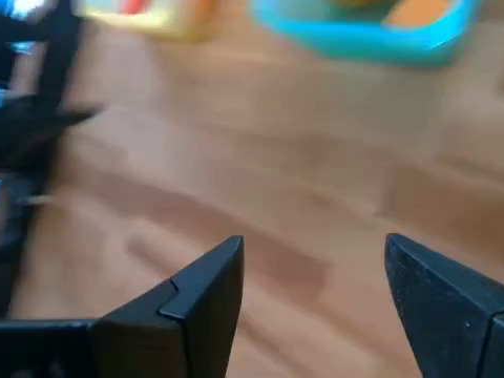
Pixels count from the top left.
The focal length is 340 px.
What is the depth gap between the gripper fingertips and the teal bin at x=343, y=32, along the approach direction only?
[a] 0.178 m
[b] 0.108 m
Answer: b
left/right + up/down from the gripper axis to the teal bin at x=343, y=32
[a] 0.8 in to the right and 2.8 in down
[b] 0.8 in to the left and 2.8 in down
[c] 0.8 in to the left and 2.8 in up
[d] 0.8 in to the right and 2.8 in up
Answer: d
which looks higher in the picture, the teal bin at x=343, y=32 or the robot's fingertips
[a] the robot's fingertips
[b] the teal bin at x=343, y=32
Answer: b
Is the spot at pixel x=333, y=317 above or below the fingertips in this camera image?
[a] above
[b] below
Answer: b
